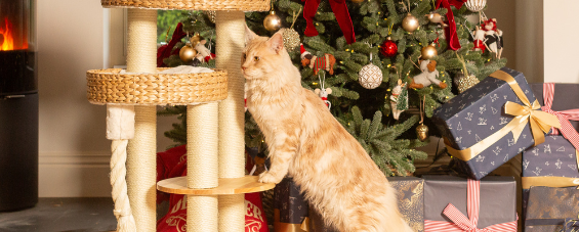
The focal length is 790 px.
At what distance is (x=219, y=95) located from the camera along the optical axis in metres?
2.48

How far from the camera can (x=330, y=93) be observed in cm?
305

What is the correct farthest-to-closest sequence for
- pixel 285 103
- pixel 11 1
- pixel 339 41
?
pixel 11 1, pixel 339 41, pixel 285 103

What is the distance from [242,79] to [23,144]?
1627mm

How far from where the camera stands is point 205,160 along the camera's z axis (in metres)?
2.55

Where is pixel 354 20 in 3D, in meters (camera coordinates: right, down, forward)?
(0.26, -0.39, 3.21)

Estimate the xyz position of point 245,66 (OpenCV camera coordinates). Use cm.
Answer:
(-14, -15, 249)

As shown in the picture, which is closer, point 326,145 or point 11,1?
point 326,145

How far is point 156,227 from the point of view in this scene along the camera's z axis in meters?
2.91

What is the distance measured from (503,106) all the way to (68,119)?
2.36 meters

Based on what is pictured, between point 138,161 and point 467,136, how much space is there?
1190mm

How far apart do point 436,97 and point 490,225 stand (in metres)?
0.58

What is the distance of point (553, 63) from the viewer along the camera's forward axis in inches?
134

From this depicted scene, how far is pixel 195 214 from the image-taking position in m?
2.57

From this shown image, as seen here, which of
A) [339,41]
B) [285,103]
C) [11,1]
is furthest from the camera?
[11,1]

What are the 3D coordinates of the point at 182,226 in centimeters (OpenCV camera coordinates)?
(-41, 43, 309)

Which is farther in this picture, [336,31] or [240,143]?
[336,31]

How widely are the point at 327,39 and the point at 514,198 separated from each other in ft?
3.22

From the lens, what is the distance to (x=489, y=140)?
9.59 ft

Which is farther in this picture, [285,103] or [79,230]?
[79,230]

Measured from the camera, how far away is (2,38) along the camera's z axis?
12.6ft

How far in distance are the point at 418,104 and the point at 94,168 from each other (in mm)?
1891

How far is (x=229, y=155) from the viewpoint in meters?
2.69
